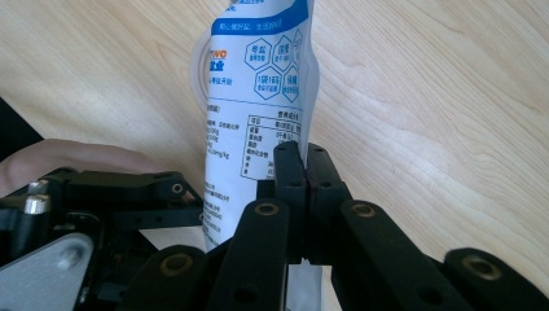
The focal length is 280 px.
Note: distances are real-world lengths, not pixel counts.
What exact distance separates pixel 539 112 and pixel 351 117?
0.631ft

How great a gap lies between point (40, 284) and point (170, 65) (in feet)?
0.742

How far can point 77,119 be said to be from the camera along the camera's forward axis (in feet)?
0.875

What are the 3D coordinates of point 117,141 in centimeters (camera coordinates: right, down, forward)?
(-15.0, -1.3, 26.8)

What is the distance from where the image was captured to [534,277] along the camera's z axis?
0.925 feet

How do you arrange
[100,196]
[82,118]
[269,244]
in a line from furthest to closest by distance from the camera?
[82,118] > [100,196] > [269,244]

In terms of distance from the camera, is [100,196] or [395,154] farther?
[395,154]

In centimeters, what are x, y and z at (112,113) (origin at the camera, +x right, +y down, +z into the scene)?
(-15.5, -4.0, 26.8)

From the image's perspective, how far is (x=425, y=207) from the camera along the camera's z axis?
27.8 centimetres

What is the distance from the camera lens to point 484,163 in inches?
11.05

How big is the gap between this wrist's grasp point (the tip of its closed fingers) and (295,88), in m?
0.039

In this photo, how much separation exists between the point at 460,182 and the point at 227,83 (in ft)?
0.855

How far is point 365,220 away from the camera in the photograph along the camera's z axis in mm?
70

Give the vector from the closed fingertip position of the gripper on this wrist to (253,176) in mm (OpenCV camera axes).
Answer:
(-19, 4, 29)

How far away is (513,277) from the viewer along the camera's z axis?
54 mm

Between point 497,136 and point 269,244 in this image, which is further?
point 497,136

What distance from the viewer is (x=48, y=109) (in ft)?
0.873

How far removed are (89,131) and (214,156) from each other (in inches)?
7.36

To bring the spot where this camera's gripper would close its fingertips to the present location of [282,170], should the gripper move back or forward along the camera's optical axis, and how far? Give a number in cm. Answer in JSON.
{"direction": "back", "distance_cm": 2.2}

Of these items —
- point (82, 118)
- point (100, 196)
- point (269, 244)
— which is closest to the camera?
point (269, 244)

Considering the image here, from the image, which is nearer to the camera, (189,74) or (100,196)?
(100,196)

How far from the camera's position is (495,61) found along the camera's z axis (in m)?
0.281

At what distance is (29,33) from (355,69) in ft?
1.031

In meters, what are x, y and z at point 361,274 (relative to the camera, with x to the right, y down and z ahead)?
(0.019, 0.026, 0.061)

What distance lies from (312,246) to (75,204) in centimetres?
11.4

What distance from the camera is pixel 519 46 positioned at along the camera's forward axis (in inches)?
11.10

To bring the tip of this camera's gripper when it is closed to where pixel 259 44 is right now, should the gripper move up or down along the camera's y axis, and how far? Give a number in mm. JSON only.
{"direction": "up", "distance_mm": 55}
